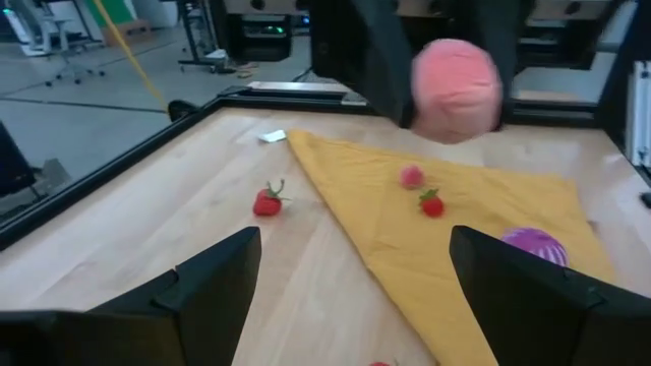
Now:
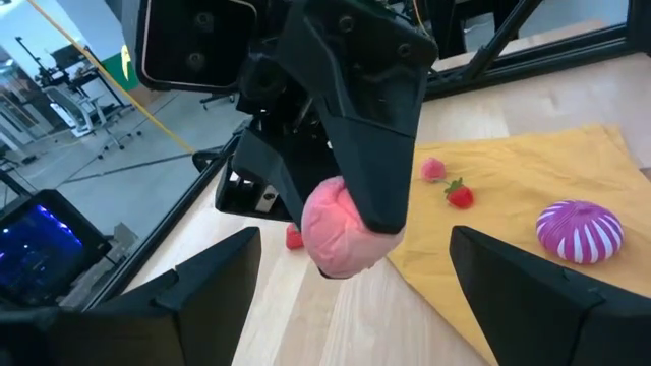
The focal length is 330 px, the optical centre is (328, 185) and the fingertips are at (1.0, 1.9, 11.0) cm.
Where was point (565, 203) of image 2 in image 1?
[527, 229]
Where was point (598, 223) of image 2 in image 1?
[551, 250]
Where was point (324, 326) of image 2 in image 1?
[278, 293]
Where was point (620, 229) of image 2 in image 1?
[567, 260]
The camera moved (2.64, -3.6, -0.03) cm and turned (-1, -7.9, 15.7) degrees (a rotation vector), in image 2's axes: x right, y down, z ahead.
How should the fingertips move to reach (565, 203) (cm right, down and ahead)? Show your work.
Same point in image 1: (527, 229)
Lens distortion: small
With the camera's turn undone = (527, 229) rotated by (1, 7.9, -15.7) degrees = (599, 160)
Disparity in y = 160 - 203 = -43 px
Pixels from centre = 160 - 185 = -25 px
Depth = (focal length × move down - pixels from centre × move ahead) / disparity = (330 × (-3.6) - (-25) × (-0.03)) / (-43) = (-1188 - 0.75) / (-43) = -1188.75 / (-43) = 27.6 cm
Right of the camera ≈ 20.0 cm
Down from the camera ≈ 1.6 cm
From the fingertips = (right, down, depth) - fingertips = (20.0, 1.6, 27.6) - (1.0, 1.9, 11.0) = (19.0, -0.3, 16.6) cm
Between the fingers? no
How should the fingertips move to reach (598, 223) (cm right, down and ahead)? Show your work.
Same point in image 1: (551, 250)
Lens distortion: small
With the camera's turn undone = (551, 250) rotated by (1, 7.9, -15.7) degrees = (634, 175)
Disparity in y = 175 - 223 = -48 px
Pixels from centre = 175 - 185 = -10 px
Depth = (focal length × move down - pixels from centre × move ahead) / disparity = (330 × (-3.6) - (-10) × (-0.03)) / (-48) = (-1188 - 0.3) / (-48) = -1188.3 / (-48) = 24.8 cm
Right of the camera ≈ 20.6 cm
Down from the camera ≈ 2.9 cm
From the fingertips = (right, down, depth) - fingertips = (20.6, 2.9, 24.8) - (1.0, 1.9, 11.0) = (19.6, 1.0, 13.8) cm
Between the fingers? no
